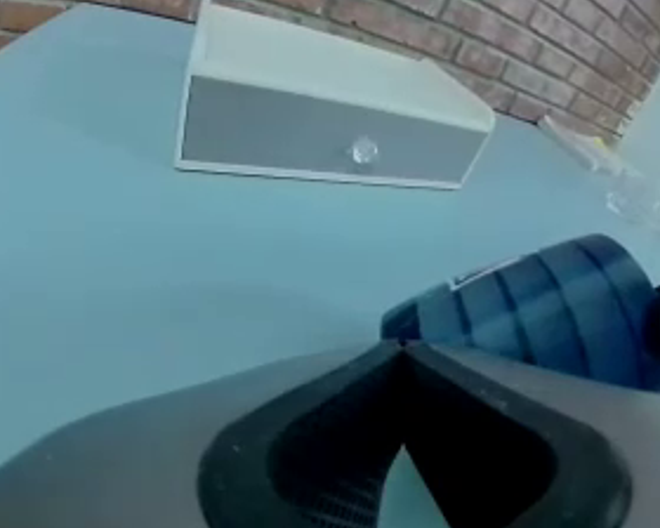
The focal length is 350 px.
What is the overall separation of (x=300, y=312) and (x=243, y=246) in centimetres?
4.9

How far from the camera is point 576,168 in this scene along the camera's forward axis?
20.09 inches

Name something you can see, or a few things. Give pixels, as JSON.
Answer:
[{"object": "ribbed blue cup", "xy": [557, 307]}]

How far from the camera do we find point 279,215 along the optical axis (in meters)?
0.220

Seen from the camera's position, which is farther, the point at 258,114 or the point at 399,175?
the point at 399,175

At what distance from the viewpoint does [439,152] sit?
0.264 metres

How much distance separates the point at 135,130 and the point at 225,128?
3.18 inches

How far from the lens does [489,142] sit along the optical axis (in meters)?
0.443

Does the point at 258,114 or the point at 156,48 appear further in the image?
the point at 156,48

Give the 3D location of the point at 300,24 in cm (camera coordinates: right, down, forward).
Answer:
(-5.3, -33.7, 43.8)

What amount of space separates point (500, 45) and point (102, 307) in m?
0.670

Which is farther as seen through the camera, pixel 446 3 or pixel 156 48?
pixel 446 3

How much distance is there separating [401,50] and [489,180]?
294 mm

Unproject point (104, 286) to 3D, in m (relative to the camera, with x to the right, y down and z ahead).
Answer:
(-0.101, 0.014, 0.155)

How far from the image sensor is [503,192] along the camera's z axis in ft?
1.125

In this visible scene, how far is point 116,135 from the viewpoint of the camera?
0.220 m

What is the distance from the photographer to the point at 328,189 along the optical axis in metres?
0.252

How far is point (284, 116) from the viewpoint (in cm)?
20.6
